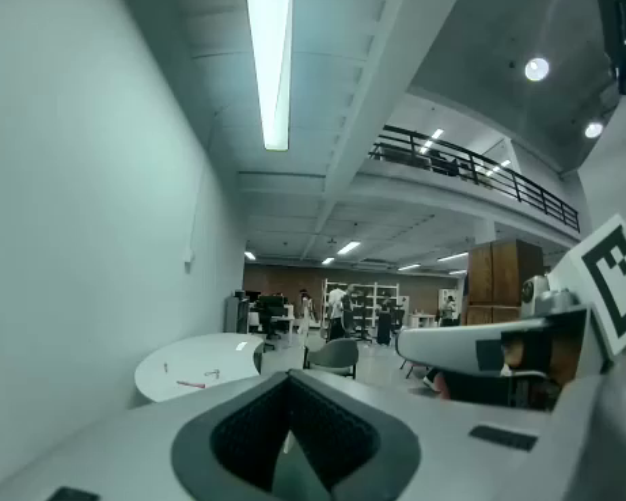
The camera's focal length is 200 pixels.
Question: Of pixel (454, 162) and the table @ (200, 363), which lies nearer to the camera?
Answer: the table @ (200, 363)

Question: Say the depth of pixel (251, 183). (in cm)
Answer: 245.6 cm

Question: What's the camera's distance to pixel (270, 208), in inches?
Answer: 138.8 in

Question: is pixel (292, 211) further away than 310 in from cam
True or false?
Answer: false

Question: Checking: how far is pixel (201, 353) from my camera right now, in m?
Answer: 0.971 m

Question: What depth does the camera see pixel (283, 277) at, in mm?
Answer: 5507 mm

